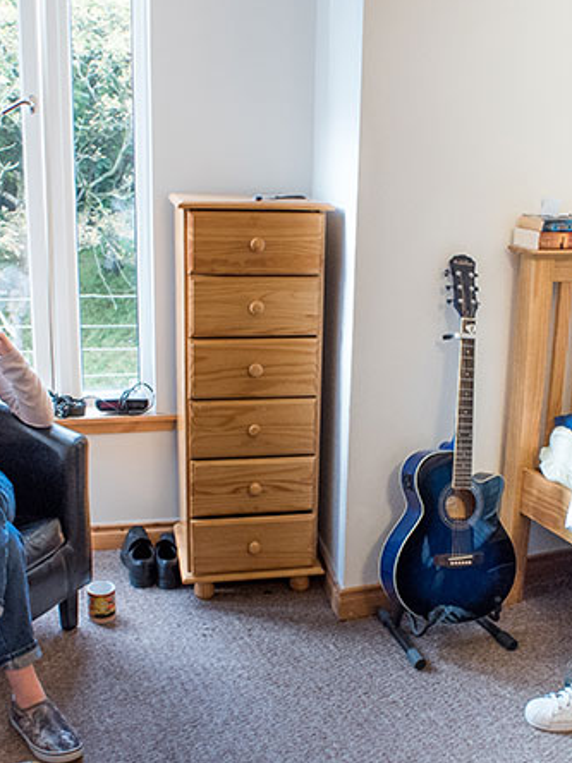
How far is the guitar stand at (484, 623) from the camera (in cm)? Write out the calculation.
Endpoints: (388, 632), (518, 643)
Actual size ≈ 36.5 cm
Size in pixels = √((518 - 388)² + (643 - 632)²) = 130 px
Focal length ≈ 920 px
Depth = focal length · actual size / size in pixels = 920 · 36.5 / 130 = 258.3 cm
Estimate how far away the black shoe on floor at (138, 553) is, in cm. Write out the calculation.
Endpoints: (134, 526), (141, 588)
Actual size ≈ 19.5 cm
Size in pixels = √((141 - 134)² + (588 - 526)²) = 62 px
Depth = focal length · actual size / size in pixels = 920 · 19.5 / 62 = 289.4 cm
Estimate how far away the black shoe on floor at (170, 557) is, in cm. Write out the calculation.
Endpoints: (163, 533), (170, 589)
Actual size ≈ 17.5 cm
Size in pixels = √((170 - 163)² + (589 - 533)²) = 56 px
Depth = focal length · actual size / size in pixels = 920 · 17.5 / 56 = 287.5 cm
